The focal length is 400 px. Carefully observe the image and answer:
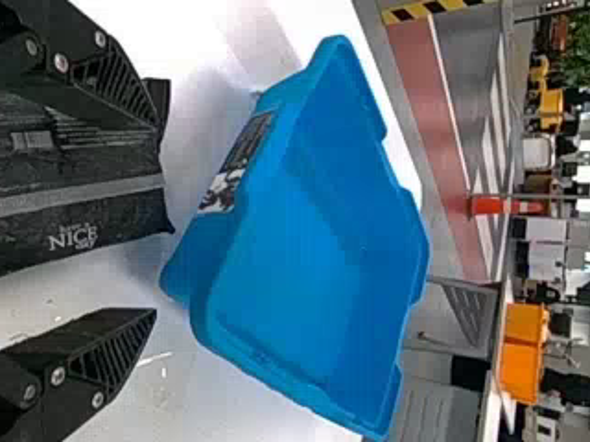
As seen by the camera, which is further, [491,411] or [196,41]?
[491,411]

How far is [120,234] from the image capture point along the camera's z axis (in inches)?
7.90

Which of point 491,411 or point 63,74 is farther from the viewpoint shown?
point 491,411

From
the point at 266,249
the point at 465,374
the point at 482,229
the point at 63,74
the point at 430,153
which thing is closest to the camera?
the point at 63,74

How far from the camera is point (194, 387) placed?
0.296 metres

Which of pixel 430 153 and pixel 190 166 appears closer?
pixel 190 166

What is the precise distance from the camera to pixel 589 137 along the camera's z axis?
8.925 m

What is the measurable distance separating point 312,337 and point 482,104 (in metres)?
5.362

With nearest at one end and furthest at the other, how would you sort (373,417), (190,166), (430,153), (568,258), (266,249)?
(190,166) → (266,249) → (373,417) → (430,153) → (568,258)

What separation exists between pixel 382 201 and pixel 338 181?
5.8 cm

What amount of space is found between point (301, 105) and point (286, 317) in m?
0.206

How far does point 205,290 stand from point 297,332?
0.706 feet

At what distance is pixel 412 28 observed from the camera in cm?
279.4

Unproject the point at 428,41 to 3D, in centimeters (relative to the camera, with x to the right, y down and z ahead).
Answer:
(105.2, -142.0, 312.6)

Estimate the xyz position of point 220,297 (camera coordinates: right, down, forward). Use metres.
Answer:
(-0.038, 0.039, 0.205)

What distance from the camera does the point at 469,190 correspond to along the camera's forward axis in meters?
4.639

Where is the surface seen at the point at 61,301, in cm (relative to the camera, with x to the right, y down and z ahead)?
(-12.3, 4.2, 20.9)

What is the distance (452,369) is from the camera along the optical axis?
13.140 ft

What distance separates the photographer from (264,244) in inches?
13.80

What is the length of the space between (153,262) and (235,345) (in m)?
0.085

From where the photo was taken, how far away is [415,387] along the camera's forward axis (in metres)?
2.065

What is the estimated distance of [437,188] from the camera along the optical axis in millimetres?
3546
